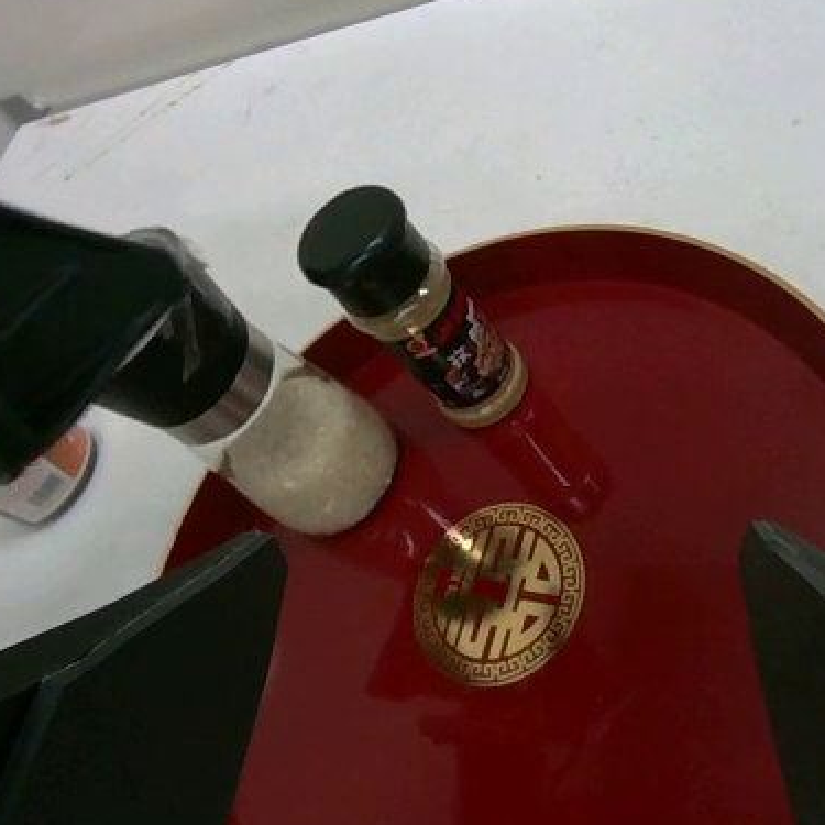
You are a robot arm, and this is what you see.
[request] How far left or right of the fingertips is the red tray at (566,790), in centimeters?
[reply] Right 1.4cm
[request] How far forward along the gripper's pointing direction does the black-capped bottle at (390,282) sit relative to the gripper's fingertips, in centimeters?
[reply] ~14.2cm
[request] How far sideways must you move the gripper to be aligned with the black-capped bottle at (390,282), in centimeters?
[reply] Left 4.3cm
[request] Approach-axis distance from fingertips to the red tray at (566,790), please. In centimeters, please.
[reply] ~0.9cm
